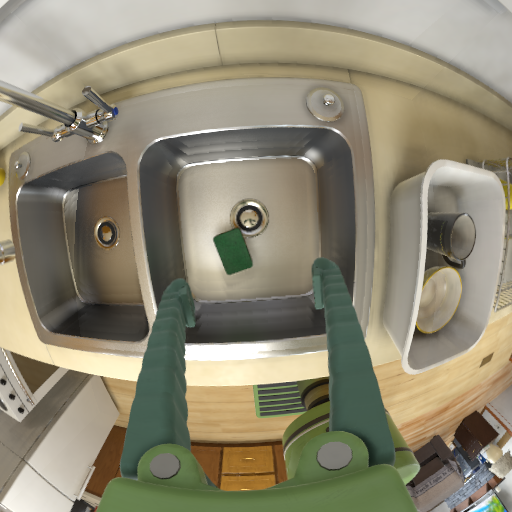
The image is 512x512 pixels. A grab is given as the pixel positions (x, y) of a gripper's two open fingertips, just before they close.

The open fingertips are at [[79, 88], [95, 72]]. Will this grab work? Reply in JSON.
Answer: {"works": false, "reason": "misses"}

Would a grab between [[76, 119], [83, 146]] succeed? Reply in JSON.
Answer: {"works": true}

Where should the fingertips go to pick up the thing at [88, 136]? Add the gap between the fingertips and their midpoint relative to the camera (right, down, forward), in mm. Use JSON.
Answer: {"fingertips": [[85, 106], [111, 128]], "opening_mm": 87, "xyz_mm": [-257, -226, 265]}

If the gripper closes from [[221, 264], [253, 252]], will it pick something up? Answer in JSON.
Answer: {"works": true}

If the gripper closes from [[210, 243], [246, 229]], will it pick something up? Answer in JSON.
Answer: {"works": true}

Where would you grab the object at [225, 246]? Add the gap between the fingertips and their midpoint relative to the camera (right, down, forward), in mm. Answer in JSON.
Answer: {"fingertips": [[216, 256], [251, 243]], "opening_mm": 86, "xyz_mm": [-52, -14, 535]}

